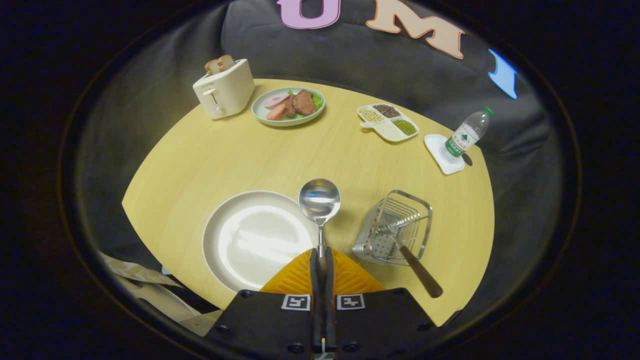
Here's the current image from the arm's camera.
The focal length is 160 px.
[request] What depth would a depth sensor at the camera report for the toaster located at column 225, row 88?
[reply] Approx. 30.0 cm.
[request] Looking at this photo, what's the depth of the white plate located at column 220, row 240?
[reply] Approx. 24.2 cm.
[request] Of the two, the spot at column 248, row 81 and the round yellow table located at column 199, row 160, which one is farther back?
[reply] The spot at column 248, row 81.
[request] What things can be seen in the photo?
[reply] There is a toaster, a plate of food, a divided dish, a bottle, an empty plate, a spoon and a metal basket with a handle.
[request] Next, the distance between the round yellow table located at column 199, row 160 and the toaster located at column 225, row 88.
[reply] Approx. 23.2 cm.
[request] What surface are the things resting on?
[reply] A light wooden table
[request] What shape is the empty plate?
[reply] The empty plate is round.
